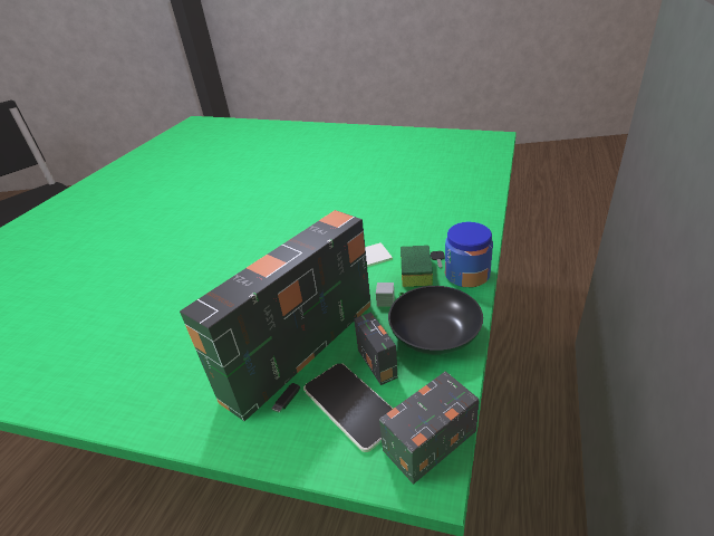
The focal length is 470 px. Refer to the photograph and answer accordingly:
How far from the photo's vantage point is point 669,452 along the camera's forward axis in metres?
0.771

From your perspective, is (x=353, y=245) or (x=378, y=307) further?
(x=378, y=307)

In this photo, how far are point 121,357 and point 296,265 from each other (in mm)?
364

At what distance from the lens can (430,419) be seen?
56.2 cm

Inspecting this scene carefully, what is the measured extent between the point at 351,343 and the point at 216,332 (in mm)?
254

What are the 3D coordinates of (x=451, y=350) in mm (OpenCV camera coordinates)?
(140, 122, 692)

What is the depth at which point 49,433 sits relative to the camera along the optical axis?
70.4cm

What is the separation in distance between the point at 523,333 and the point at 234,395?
1.562 m

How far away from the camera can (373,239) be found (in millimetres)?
1018

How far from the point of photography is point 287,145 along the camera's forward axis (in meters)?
1.486

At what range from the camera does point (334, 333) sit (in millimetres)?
779

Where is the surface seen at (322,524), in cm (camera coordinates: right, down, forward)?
(-9.8, 75.7, 141.6)

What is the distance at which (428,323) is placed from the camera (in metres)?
0.788

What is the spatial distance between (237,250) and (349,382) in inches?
18.02

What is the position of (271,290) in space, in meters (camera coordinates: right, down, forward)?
(-0.110, 0.030, 0.632)

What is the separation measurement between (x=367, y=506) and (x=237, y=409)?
0.222 metres

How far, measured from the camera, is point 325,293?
725 millimetres

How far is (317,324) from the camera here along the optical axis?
73.5 cm

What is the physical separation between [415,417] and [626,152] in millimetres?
1183
